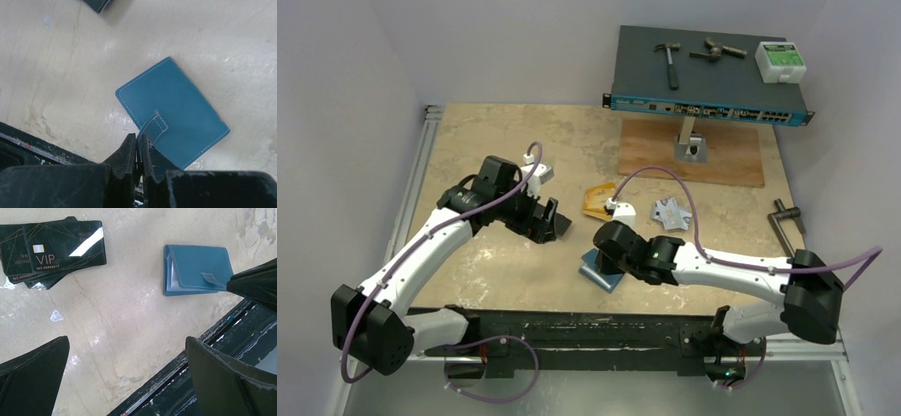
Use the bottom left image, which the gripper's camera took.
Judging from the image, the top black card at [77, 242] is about eighty-eight millimetres long.
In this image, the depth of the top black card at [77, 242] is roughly two hundred thirty-six millimetres.
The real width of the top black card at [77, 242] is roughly fifty-six millimetres.
